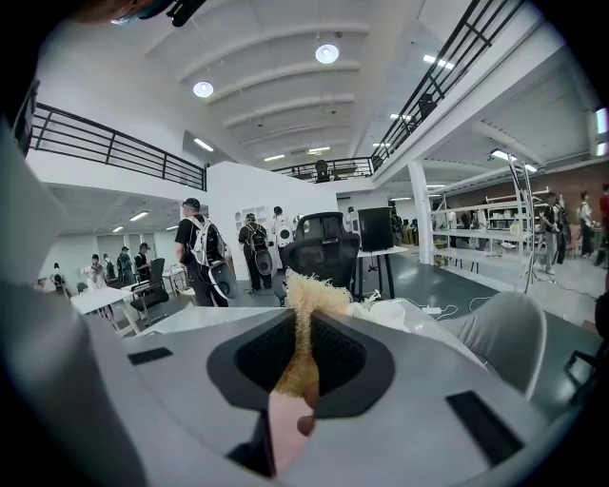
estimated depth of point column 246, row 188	3.6 metres.
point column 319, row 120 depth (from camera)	4.7 metres.
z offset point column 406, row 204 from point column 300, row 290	4.6 metres.
